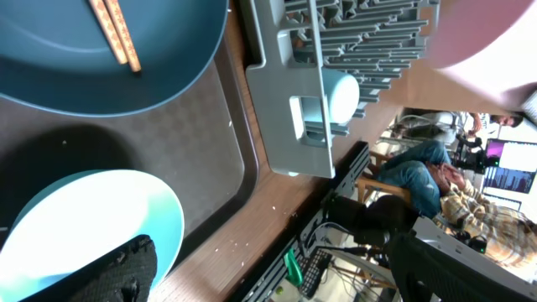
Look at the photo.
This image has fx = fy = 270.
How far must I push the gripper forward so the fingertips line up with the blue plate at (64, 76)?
0.119 meters
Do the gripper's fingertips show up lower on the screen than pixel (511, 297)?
No
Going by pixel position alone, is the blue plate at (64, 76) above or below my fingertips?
Above
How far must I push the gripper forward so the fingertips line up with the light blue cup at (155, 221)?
0.125 meters
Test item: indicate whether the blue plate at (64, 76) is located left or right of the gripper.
Left
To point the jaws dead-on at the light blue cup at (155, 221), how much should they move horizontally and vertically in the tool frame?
Left by 0.105 meters, then down by 0.095 meters
